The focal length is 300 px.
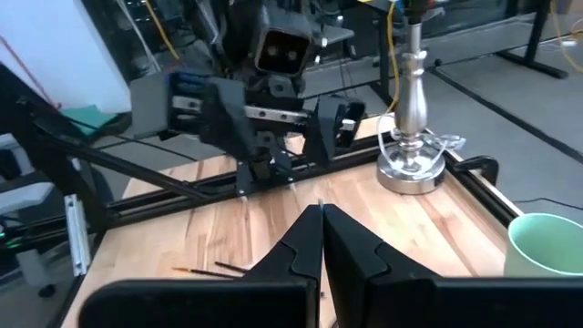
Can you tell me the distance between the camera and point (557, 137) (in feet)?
6.05

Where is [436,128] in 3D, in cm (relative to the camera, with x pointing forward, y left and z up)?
(216.1, -101.5, 25.7)

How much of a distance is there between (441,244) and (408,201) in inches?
4.05

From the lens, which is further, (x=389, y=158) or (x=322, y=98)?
(x=389, y=158)

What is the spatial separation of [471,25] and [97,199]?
14.163 ft

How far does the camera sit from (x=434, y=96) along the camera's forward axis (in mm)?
2563

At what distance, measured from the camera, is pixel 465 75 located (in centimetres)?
276.9

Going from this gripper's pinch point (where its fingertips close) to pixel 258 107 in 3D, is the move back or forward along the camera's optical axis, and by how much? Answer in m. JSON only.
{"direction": "forward", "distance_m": 0.159}

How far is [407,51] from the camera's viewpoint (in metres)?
0.46

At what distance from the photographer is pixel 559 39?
2.88 m

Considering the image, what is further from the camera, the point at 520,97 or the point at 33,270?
the point at 520,97

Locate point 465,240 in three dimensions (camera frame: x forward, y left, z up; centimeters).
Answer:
(45.7, -25.9, -12.0)

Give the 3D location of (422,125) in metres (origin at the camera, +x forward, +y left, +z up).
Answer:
(0.519, -0.218, 0.068)

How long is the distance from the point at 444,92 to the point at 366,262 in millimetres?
2902

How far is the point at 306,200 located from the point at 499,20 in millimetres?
4384

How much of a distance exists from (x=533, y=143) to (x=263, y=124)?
85.76 inches

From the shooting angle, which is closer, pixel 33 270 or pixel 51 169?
pixel 51 169

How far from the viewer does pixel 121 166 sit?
1.799 ft

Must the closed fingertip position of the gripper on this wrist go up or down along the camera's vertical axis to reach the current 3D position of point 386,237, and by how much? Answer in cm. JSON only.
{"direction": "down", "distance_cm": 10.3}

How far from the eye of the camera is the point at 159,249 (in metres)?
0.56

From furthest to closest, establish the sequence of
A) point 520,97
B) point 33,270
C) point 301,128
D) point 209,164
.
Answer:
point 520,97
point 33,270
point 209,164
point 301,128

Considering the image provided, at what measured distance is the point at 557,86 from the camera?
90.82 inches

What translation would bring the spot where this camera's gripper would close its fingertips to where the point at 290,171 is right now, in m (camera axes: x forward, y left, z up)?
(0.523, 0.028, 0.002)

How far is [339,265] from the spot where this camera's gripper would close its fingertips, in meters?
0.03

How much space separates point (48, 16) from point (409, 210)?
3.56 metres

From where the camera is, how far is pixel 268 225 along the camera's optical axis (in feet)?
1.83

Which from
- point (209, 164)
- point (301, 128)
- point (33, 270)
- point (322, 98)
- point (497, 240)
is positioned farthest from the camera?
point (33, 270)
